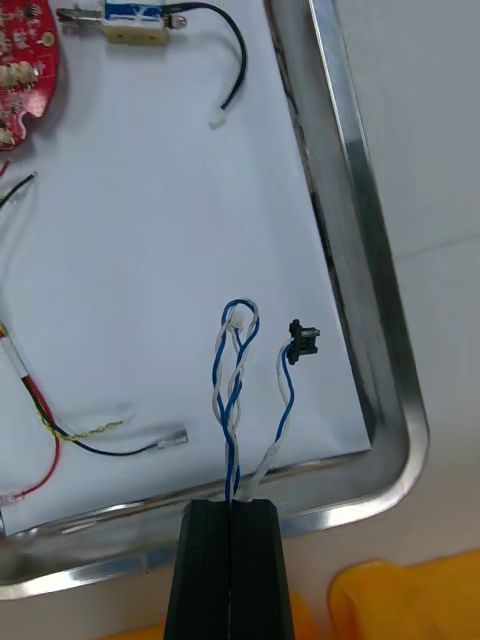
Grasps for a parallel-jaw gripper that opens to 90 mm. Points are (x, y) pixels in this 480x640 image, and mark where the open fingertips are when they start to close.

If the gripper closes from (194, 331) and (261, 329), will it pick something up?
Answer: No

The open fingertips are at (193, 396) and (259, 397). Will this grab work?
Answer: Yes

